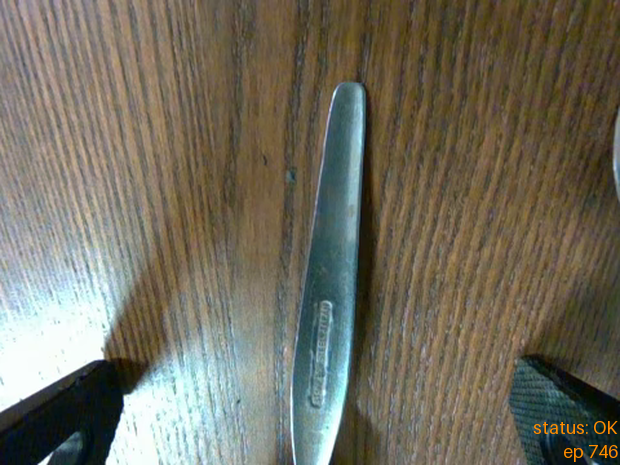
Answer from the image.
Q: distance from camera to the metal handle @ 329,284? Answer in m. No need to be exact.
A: The camera is 0.08 m from the metal handle @ 329,284.
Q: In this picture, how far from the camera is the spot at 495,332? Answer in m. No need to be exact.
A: About 0.09 m from the camera.
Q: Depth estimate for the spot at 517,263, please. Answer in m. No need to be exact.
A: About 0.09 m.
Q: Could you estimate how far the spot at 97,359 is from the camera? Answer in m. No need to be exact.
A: Looks like 0.09 m.
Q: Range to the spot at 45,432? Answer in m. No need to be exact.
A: That's 0.07 m.
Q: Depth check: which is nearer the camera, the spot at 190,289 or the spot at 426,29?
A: It looks like the spot at 426,29 is nearer.
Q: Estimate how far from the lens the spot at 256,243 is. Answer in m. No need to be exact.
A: About 0.09 m.
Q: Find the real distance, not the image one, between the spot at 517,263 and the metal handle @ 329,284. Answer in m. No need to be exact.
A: I'd say 0.04 m.
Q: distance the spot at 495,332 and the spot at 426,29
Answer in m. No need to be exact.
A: About 0.06 m.
